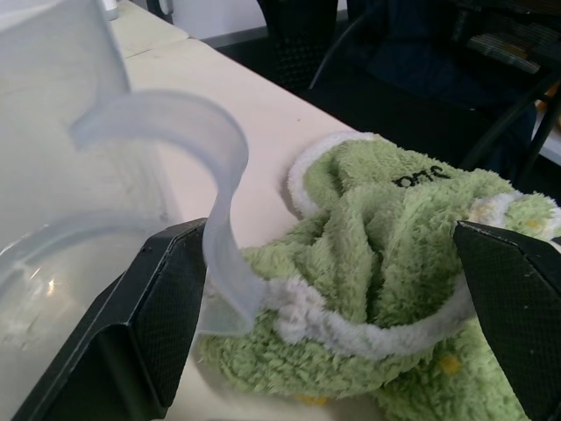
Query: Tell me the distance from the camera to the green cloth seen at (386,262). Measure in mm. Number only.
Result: 102
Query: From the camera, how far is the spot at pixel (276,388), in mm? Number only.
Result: 101
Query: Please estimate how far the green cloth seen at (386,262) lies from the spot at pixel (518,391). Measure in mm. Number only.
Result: 43
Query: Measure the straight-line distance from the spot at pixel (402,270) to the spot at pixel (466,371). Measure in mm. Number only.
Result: 32
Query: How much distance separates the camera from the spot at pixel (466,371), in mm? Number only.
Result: 94
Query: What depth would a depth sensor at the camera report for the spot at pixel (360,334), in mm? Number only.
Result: 92
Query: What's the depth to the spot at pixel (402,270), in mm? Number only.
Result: 100
